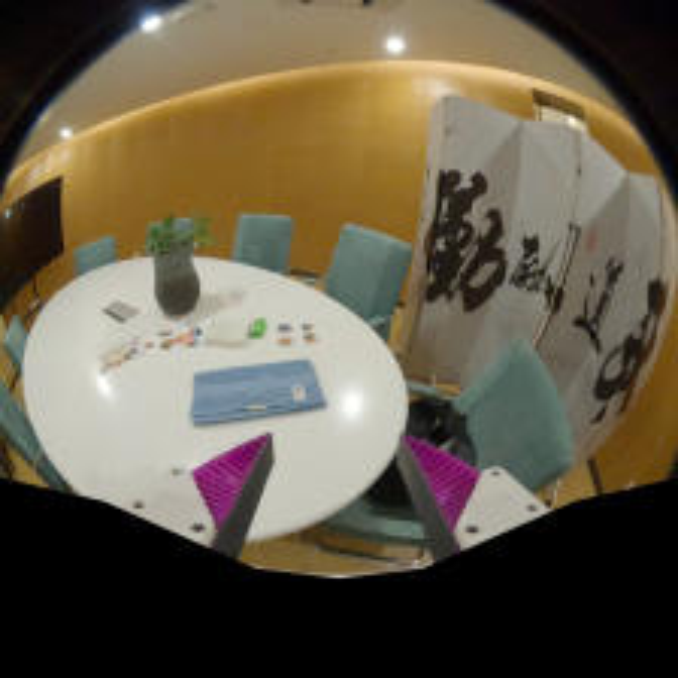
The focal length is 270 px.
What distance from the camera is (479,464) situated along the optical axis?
590 millimetres

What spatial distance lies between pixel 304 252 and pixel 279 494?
2.95m

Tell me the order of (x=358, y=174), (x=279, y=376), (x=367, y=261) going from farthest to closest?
(x=358, y=174)
(x=367, y=261)
(x=279, y=376)

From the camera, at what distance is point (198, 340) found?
32.21 inches

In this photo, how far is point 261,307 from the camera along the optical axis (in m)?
1.04

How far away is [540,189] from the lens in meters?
0.81

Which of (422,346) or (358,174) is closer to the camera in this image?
(422,346)

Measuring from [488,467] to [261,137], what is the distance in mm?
3441

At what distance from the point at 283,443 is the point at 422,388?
1.848ft

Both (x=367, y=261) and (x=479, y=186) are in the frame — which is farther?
(x=367, y=261)

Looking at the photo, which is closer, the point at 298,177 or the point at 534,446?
the point at 534,446

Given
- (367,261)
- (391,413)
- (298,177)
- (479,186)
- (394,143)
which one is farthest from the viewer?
(298,177)

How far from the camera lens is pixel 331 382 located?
0.72 metres

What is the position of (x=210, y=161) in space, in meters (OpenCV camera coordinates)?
(-1.613, -2.201, 2.453)

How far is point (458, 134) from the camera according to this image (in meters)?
0.88

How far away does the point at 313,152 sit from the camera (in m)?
2.34

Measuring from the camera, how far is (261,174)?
8.493 feet

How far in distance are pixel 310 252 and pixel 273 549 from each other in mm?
2925

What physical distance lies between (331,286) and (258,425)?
1.15 meters

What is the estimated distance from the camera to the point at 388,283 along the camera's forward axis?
1.30 m

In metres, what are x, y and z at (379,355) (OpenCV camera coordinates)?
(0.130, 0.056, 0.841)

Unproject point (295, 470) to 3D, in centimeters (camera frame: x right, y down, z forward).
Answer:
(-9.2, 27.4, 49.5)

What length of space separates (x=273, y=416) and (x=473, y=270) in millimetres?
1264
